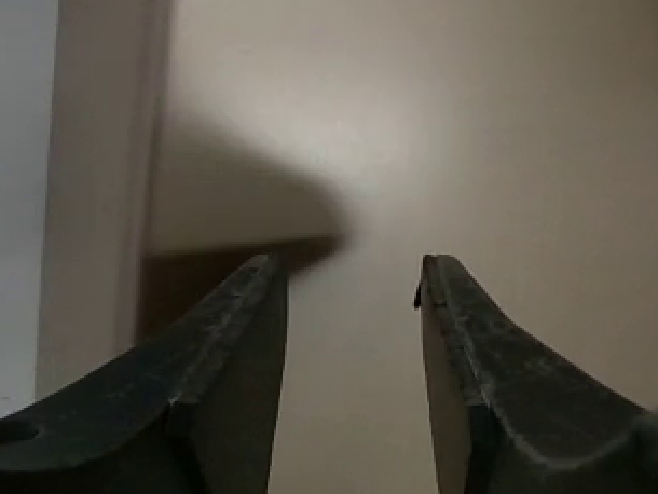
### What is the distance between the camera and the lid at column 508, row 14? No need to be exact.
Approximately 16 centimeters

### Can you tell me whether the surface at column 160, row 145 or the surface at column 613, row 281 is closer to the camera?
The surface at column 160, row 145

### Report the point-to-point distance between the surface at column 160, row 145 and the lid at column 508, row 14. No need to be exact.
Approximately 7 centimeters

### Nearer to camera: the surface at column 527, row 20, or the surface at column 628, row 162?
The surface at column 527, row 20

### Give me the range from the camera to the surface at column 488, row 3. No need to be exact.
Approximately 16 centimeters

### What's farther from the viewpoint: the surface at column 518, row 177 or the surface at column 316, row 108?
The surface at column 518, row 177

